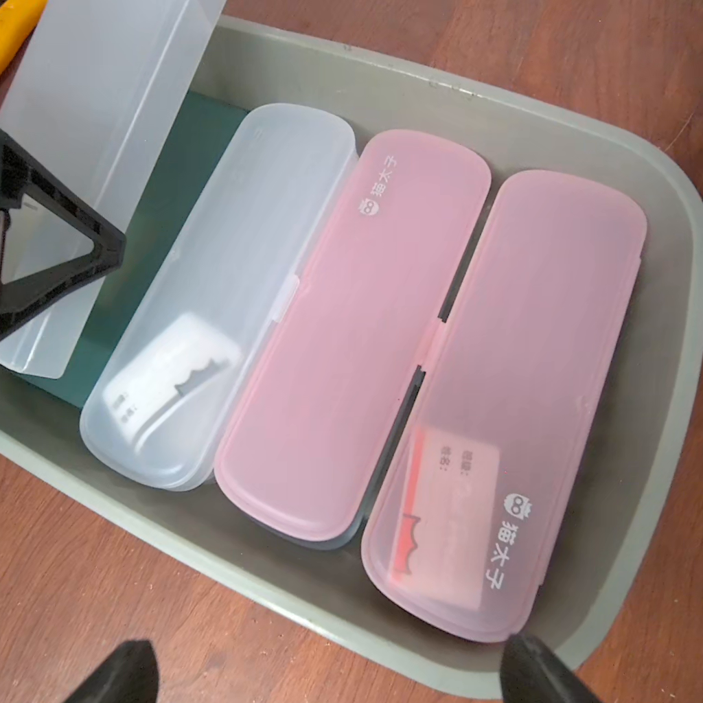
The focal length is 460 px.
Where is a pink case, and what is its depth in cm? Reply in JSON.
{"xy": [465, 519], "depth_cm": 19.9}
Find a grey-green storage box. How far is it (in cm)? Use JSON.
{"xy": [259, 66], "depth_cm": 27.2}
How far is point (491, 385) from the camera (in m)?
0.216
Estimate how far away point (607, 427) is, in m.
0.213
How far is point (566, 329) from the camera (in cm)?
21.7
